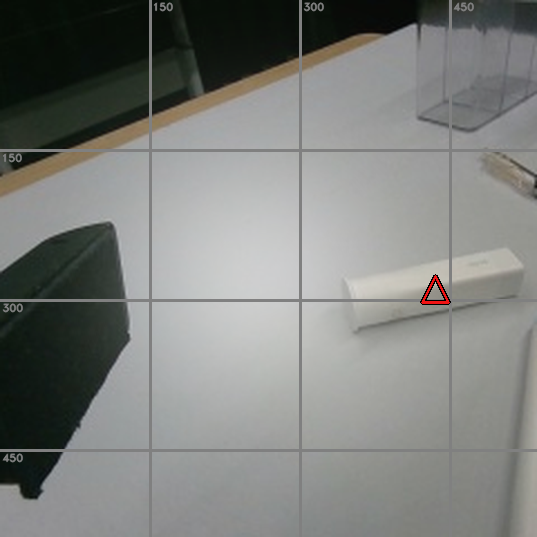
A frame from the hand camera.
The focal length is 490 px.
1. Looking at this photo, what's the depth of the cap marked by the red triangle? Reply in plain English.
The distance between the lens and the cap marked by the red triangle is 24 cm.
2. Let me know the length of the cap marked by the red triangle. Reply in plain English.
The real-world length of the cap marked by the red triangle comes to approximately 9 cm.
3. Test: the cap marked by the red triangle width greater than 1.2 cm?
Yes
